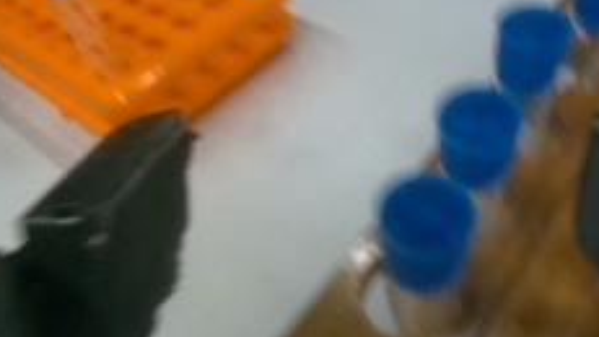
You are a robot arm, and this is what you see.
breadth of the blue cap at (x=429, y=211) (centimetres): 1.5
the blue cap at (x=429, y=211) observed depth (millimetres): 97
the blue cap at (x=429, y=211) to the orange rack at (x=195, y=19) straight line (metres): 0.223
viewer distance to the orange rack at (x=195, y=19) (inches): 11.5
